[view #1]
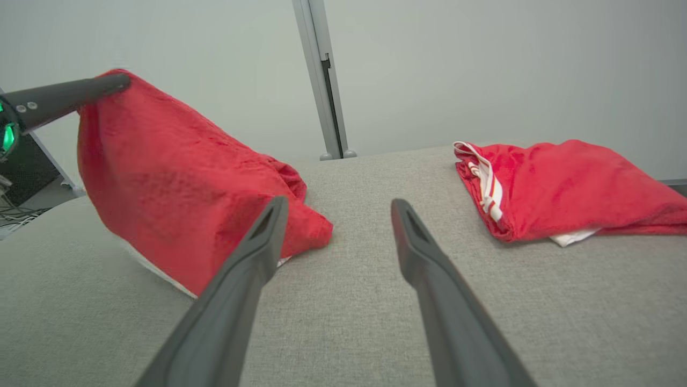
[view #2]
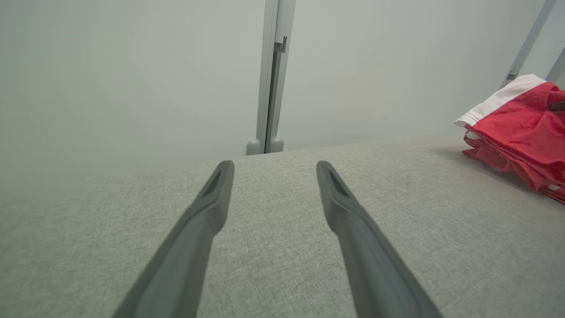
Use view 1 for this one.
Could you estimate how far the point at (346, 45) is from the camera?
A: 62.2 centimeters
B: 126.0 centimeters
A
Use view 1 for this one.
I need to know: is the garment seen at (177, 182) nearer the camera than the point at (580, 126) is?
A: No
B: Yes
B
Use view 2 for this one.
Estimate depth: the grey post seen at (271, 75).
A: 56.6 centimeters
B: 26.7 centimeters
A
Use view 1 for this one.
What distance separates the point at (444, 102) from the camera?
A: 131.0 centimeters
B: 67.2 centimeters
B
